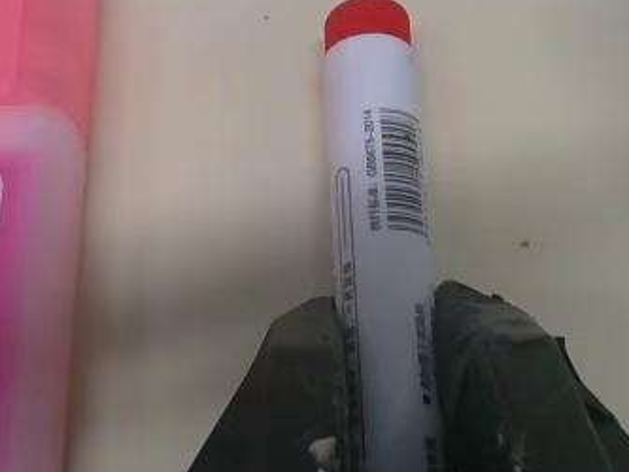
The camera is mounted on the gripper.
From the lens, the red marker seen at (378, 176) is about 10.2 cm away.
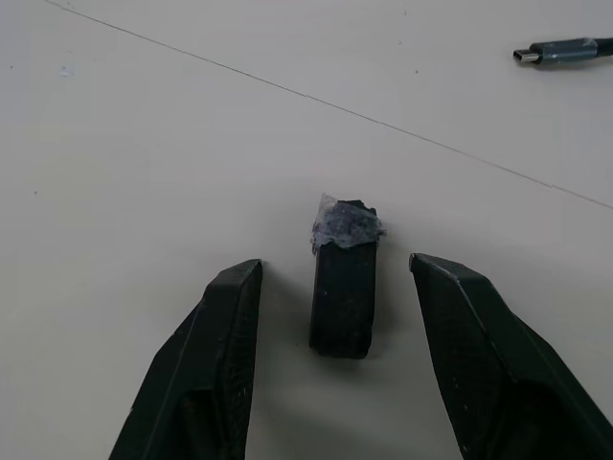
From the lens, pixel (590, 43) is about 14.7 cm away.
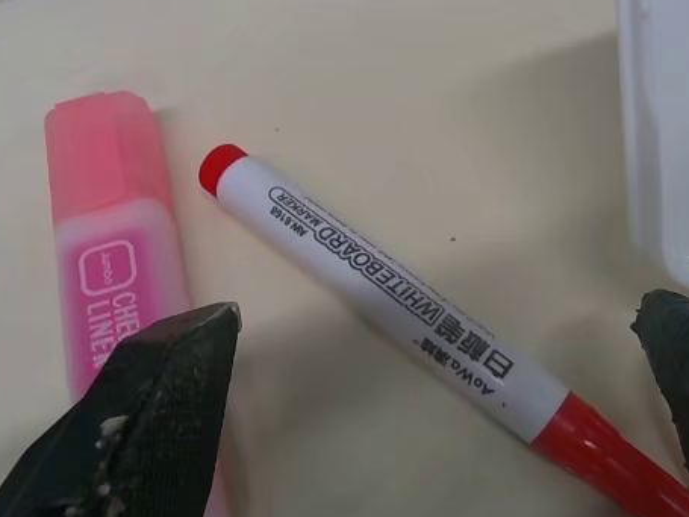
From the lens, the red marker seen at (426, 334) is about 11.8 cm away.
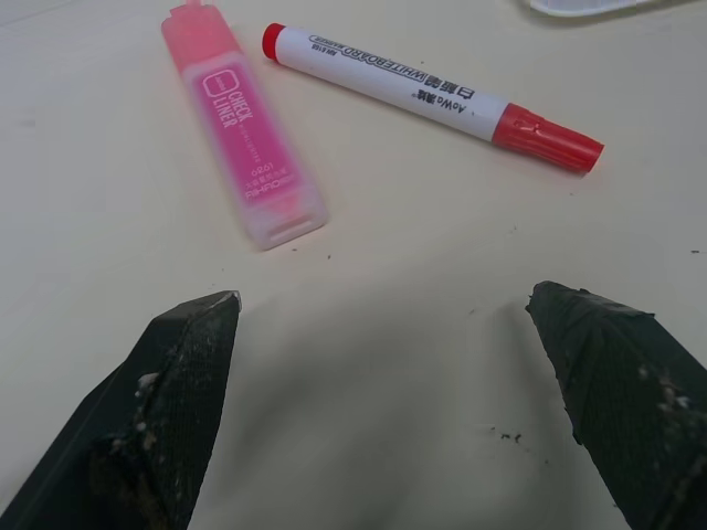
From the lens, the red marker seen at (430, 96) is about 14.4 cm away.
